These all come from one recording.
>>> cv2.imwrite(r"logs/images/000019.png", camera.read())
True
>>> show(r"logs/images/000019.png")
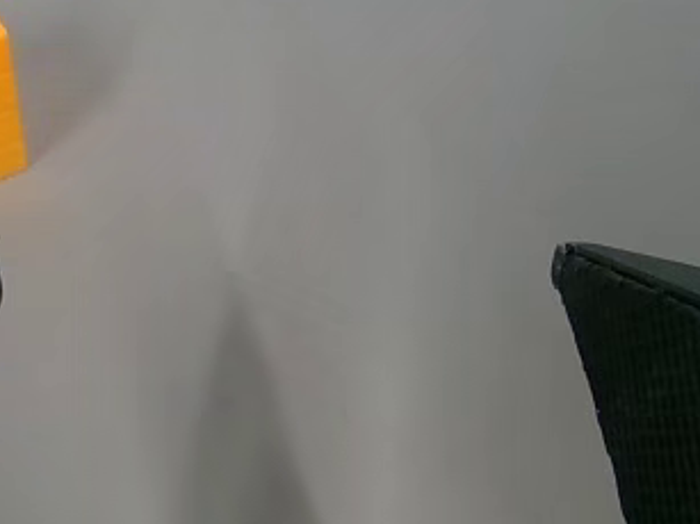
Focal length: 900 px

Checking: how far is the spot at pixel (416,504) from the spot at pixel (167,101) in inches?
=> around 4.4 in
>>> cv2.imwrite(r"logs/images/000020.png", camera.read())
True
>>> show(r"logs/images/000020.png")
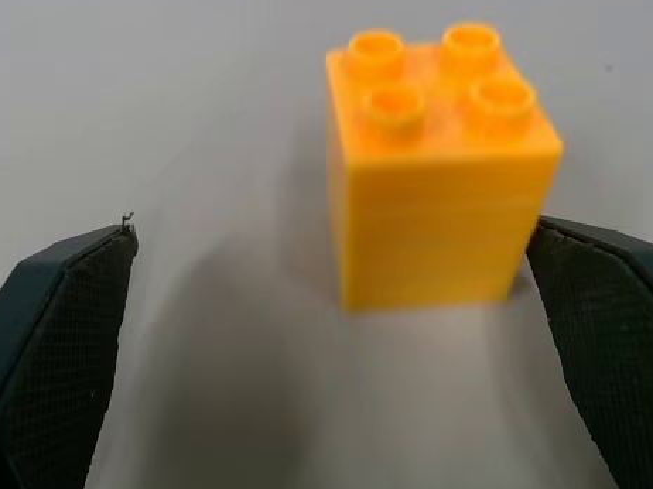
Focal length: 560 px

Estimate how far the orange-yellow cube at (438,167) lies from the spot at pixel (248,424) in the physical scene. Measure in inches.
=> around 2.0 in
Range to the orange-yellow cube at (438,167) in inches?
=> around 3.3 in
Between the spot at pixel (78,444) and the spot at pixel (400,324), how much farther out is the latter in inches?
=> around 1.5 in
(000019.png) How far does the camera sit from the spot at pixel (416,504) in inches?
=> around 6.1 in
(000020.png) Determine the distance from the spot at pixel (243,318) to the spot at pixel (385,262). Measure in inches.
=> around 1.2 in
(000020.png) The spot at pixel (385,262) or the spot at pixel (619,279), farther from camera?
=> the spot at pixel (385,262)
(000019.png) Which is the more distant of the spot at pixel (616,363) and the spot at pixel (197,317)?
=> the spot at pixel (197,317)
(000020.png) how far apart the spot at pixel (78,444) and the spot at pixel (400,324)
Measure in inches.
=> around 2.3 in
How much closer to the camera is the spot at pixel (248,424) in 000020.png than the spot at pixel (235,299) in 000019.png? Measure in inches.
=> 3.4 in
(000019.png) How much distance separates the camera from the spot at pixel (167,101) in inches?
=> around 8.4 in
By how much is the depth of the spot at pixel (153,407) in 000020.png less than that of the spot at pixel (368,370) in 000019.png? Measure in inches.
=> 3.1 in
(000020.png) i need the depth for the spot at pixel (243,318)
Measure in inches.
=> around 4.2 in
